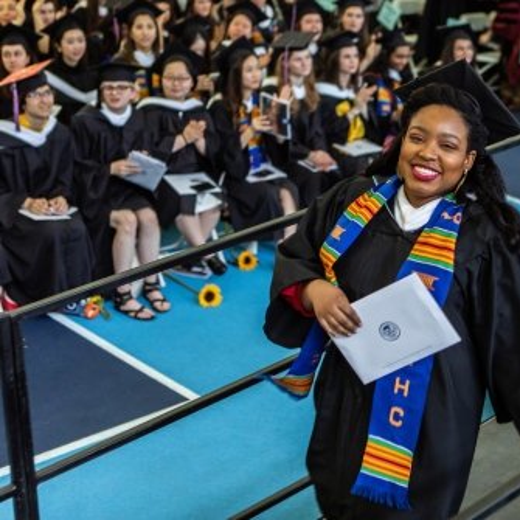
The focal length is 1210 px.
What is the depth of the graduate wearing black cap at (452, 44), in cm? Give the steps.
Edges: (434, 61), (474, 61)
True size ≈ 28.2 cm
Size in the image = 474 - 434 = 40 px
Distance = focal length · true size / size in the image = 1210 · 28.2 / 40 = 853.0 cm
